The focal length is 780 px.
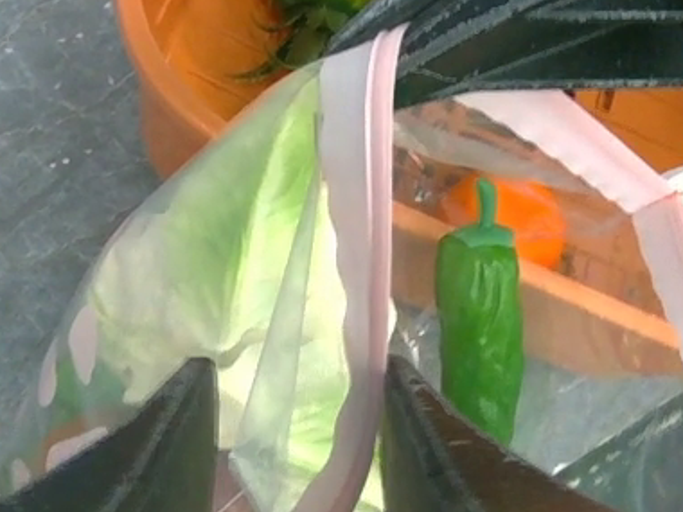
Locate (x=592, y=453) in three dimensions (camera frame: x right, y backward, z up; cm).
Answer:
(15.5, -48.7, -12.3)

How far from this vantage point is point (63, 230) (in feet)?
1.37

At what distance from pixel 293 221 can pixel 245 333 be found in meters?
0.03

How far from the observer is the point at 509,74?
157mm

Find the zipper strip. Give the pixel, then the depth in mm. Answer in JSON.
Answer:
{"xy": [356, 254], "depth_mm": 133}

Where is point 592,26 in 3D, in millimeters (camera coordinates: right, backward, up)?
(49, -154, 45)

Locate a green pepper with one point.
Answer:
(478, 327)

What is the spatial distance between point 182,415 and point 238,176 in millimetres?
58

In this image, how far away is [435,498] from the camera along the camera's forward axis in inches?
3.38

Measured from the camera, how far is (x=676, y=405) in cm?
51.4

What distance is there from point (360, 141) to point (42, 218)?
32.9cm

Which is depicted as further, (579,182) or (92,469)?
(579,182)

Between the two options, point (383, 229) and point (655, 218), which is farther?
point (655, 218)

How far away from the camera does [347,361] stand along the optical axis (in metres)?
0.14

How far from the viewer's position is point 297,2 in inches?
16.19

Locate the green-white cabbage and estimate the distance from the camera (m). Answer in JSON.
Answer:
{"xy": [223, 245], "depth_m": 0.157}

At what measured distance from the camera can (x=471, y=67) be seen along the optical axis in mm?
149

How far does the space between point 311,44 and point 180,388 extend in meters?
0.31

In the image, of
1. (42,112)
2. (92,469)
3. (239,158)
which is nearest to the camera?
(92,469)

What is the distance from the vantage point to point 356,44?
0.467 feet
